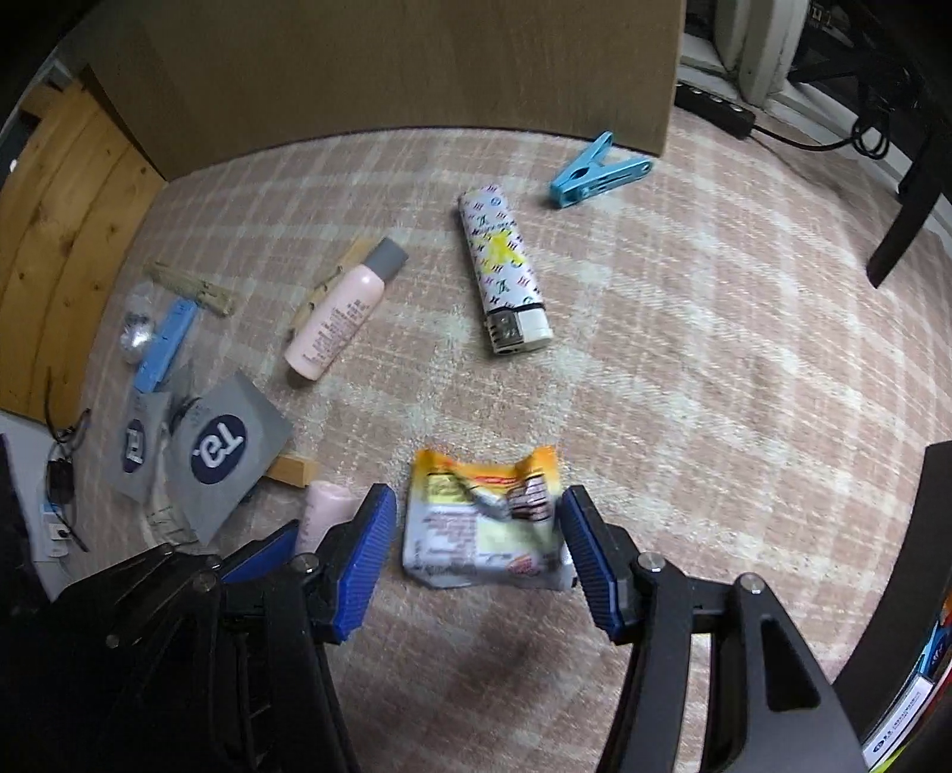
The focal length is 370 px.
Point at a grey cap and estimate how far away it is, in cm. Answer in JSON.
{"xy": [386, 258], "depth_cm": 15.8}
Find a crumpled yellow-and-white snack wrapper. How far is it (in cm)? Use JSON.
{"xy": [485, 524], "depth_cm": 12.7}
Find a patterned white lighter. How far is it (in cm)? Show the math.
Pixel: (503, 274)
Edges: (474, 278), (529, 262)
Size in pixels = √((529 - 474)² + (278 - 262)²) = 57 px
Actual size ≈ 2.3 cm
Depth = focal length · actual size / size in pixels = 370 · 2.3 / 57 = 14.9 cm
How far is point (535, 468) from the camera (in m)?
0.128
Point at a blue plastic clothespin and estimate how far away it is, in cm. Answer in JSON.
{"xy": [595, 171], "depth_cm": 14.0}
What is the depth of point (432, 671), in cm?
12.7
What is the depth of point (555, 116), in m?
0.141
